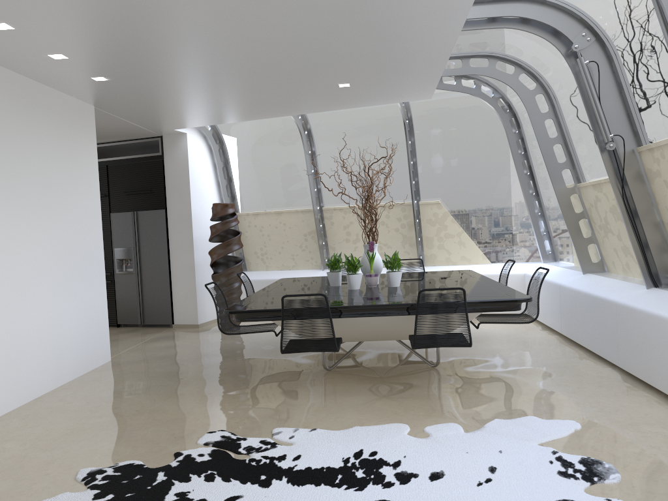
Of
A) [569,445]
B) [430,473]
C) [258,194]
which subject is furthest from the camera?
[258,194]

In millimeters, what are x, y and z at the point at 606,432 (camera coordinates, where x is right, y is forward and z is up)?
(1729, 3672, -1153)

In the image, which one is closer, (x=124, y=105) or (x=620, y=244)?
(x=620, y=244)

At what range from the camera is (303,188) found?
924 centimetres

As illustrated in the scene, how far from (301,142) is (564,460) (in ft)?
21.9

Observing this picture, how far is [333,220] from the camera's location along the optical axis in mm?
9199

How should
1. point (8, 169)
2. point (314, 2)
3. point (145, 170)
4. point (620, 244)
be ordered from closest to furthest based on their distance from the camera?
point (314, 2)
point (8, 169)
point (620, 244)
point (145, 170)

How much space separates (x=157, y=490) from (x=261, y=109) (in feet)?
16.6

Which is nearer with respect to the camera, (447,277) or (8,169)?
(8,169)

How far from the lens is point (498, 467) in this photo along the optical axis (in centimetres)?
320

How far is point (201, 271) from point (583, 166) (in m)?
5.48

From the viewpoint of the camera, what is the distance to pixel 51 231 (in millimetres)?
5553

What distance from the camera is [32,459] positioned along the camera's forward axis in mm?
3709

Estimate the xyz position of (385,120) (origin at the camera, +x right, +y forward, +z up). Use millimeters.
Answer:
(748, 8445, 1900)

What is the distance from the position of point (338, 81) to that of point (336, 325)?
259 centimetres

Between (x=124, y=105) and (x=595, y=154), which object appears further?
(x=124, y=105)

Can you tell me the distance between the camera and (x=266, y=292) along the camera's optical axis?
5944 mm

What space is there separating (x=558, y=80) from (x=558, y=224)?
2.36 meters

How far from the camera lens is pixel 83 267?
6.14m

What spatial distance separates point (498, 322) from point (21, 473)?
12.7ft

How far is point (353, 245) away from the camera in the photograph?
9.24 metres

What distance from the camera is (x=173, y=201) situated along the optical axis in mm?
8672

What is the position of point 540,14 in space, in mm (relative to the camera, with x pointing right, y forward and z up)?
(1735, 4861, 1987)
